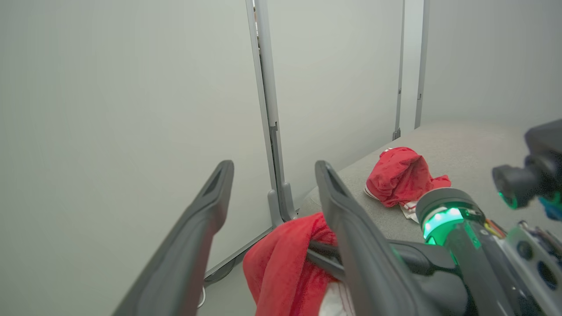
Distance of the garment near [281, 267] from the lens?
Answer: around 10.2cm
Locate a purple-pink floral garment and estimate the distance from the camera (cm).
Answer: can't see any purple-pink floral garment
